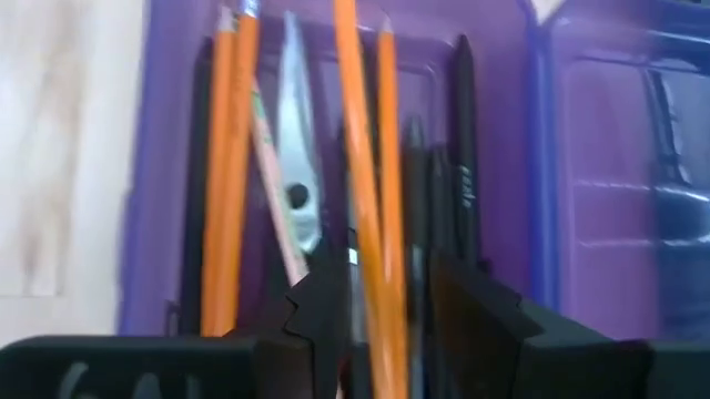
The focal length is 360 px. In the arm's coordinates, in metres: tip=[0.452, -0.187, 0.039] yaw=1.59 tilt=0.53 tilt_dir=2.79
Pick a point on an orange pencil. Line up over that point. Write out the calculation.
Orange pencil: at (361, 222)
Spot straight below the gripper: (377, 260)
Gap right in the picture ≈ -0.007 m
Gap up in the picture ≈ 0.013 m
Picture right, in the arm's axes = (cos(yaw), sin(yaw)) = (cos(1.59), sin(1.59)) = (-0.019, 1.000)
Picture up, in the arm's axes = (-sin(yaw), cos(yaw)) = (-1.000, -0.019)
Move = gap right * picture right + gap up * picture up = -0.007 * (-0.019, 1.000) + 0.013 * (-1.000, -0.019) = (-0.013, -0.007) m
Target = tip + move = (0.452, -0.187) + (-0.013, -0.007) = (0.439, -0.194) m
Length of the move = sqrt((-0.013)^2 + (-0.007)^2) = 0.015 m
Already lined up (within 0.02 m)? 0.015 < 0.02, so yes
